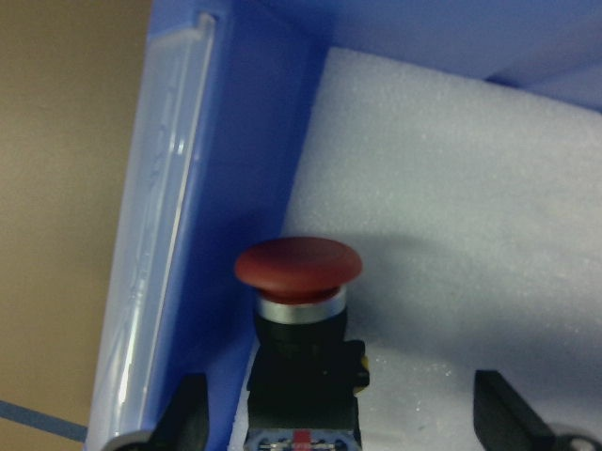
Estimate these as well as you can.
Q1. Would the red-capped button seen at (297, 270) make it through a 1.8 cm-wide passage?
A1. No

Q2. Along the viewing direction, how far away is the red-capped button seen at (297, 270) in cm? Just the number.
A2. 12.3

